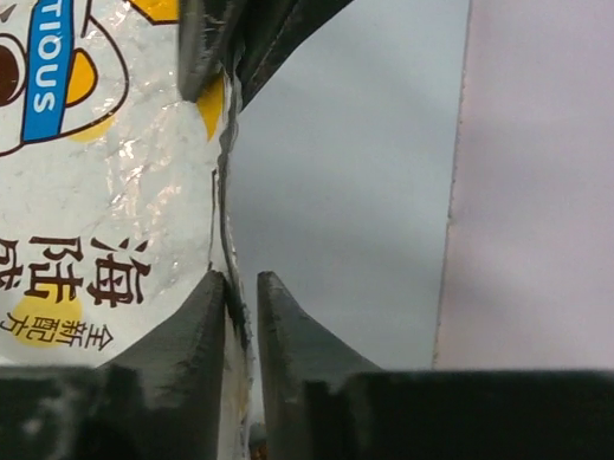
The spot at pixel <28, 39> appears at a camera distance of 168 millimeters.
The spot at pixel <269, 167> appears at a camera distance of 489 millimeters.
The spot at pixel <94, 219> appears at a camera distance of 168 millimeters.
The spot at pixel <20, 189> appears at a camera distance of 176 millimeters.
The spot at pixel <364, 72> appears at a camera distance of 586 millimeters.
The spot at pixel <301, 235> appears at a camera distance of 515 millimeters.
